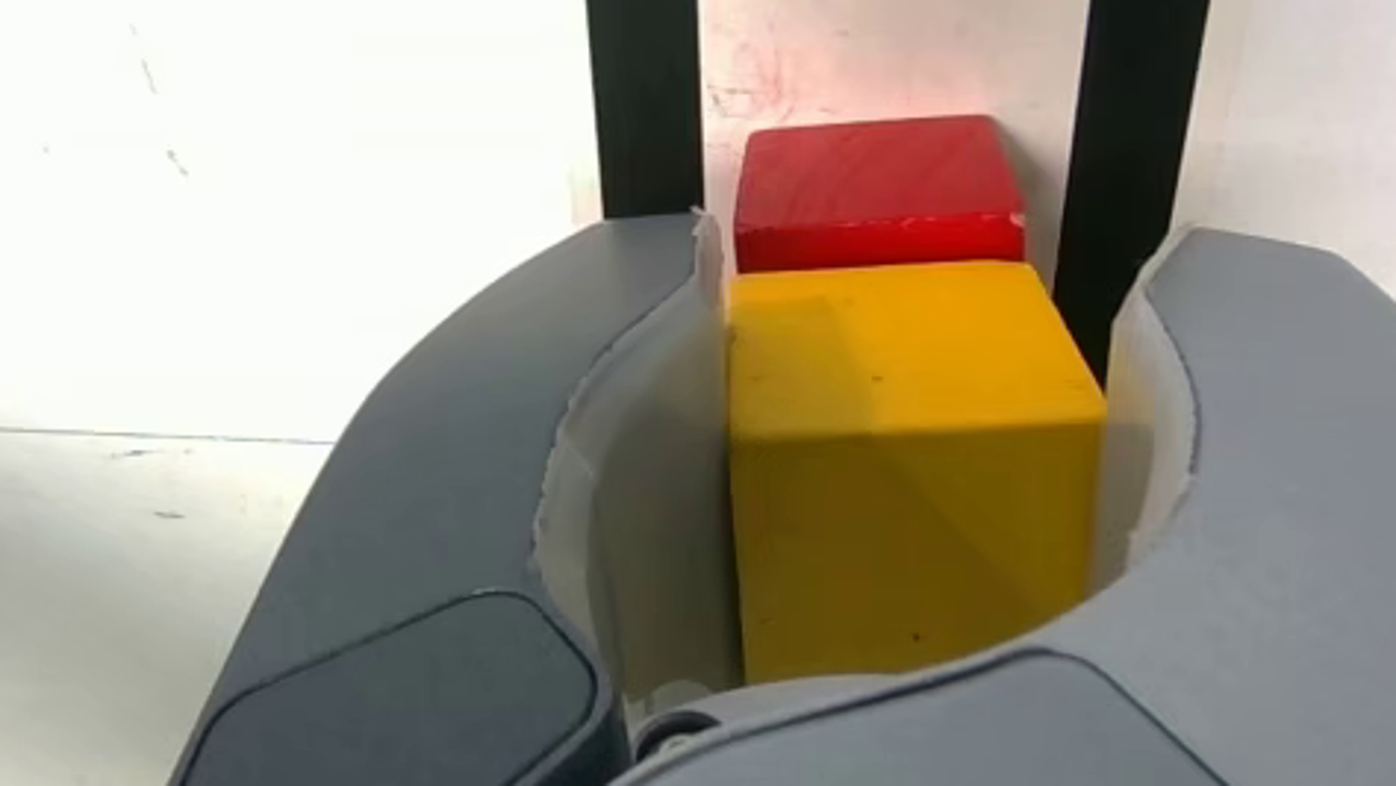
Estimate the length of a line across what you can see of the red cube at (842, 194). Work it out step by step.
Physical size ≈ 4.0 cm
Opposite edges: (738, 199), (1020, 186)
Size in pixels = √((1020 − 738)² + (199 − 186)²) = 282 px
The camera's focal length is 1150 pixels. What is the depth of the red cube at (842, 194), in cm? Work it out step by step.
Depth = focal length × physical size ÷ size in pixels = 1150 × 4.0 ÷ 282 = 16.3 cm
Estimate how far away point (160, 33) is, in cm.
19.4
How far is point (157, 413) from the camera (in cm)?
23.4
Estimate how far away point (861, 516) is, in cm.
12.0
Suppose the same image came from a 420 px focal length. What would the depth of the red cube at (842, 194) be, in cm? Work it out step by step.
Depth = focal length × physical size ÷ size in pixels = 420 × 4.0 ÷ 282 = 6.0 cm
